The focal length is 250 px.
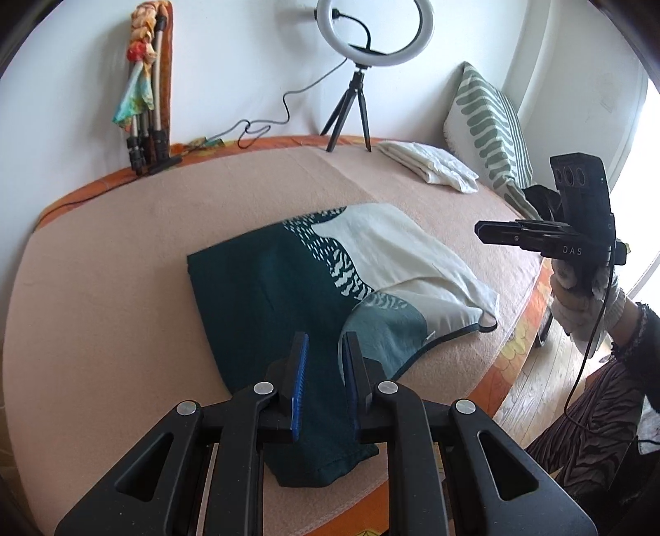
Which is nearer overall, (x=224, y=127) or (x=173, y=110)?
(x=173, y=110)

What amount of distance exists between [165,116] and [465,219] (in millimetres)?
594

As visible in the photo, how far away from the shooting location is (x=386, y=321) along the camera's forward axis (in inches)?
7.89

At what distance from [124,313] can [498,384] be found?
382 millimetres

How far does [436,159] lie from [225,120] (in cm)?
51.2

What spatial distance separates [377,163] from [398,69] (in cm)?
36.3

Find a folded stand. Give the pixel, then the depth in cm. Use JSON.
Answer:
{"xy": [149, 124], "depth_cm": 30.2}

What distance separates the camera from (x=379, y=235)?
29.5 centimetres

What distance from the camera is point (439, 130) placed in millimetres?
834

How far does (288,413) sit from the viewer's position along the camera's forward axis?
0.067 m

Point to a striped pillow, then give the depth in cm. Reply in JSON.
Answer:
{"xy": [487, 124], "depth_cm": 65.7}

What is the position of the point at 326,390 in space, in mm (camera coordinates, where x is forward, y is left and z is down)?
(173, -1, 86)

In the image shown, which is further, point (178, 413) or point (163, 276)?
point (163, 276)

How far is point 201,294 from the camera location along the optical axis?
0.689 ft

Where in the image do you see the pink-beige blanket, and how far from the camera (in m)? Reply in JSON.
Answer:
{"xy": [124, 248], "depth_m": 0.233}

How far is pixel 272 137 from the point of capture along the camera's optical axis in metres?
0.520

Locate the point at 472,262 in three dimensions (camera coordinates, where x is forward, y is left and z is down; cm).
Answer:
(33.7, -22.1, -1.8)

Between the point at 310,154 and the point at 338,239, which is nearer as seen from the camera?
the point at 338,239

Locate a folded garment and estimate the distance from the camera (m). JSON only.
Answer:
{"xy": [268, 289], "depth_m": 0.218}

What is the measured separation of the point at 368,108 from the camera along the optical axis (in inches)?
23.84

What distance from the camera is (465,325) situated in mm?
235

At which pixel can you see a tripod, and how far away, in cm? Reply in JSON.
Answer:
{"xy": [354, 85], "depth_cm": 44.1}
